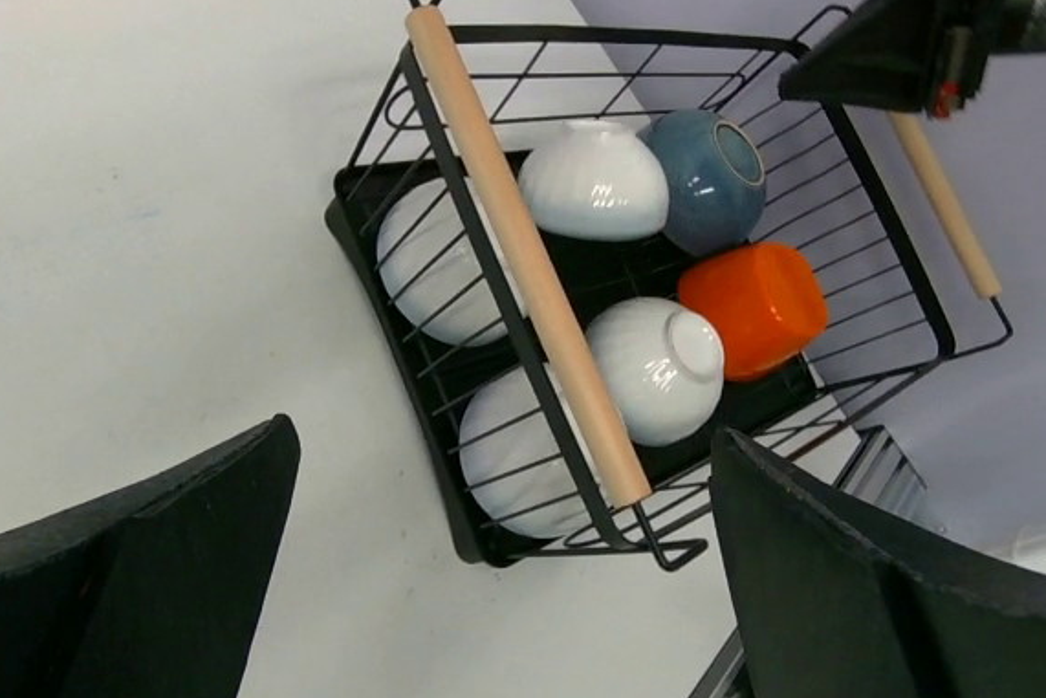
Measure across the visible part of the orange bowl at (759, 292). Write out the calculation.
Actual size: about 10.1 cm
Edge pixels: (726, 253), (790, 358)
Size in the image = sqrt((790 - 726)^2 + (358 - 253)^2) = 123 px
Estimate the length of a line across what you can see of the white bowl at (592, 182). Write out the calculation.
Actual size: about 8.4 cm
Edge pixels: (593, 121), (593, 239)
Size in the image = 239 - 121 = 118 px
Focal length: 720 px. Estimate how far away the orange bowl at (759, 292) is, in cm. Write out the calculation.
Distance = focal length * actual size / size in the image = 720 * 10.1 / 123 = 59.1 cm
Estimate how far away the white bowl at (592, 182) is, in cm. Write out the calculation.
Distance = focal length * actual size / size in the image = 720 * 8.4 / 118 = 51.3 cm
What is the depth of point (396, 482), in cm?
49.9
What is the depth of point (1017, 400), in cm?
72.0
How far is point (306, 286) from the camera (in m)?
0.51
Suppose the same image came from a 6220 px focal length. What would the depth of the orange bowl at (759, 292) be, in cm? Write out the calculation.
Distance = focal length * actual size / size in the image = 6220 * 10.1 / 123 = 510.7 cm
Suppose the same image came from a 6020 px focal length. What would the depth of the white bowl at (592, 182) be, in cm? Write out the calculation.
Distance = focal length * actual size / size in the image = 6020 * 8.4 / 118 = 428.5 cm
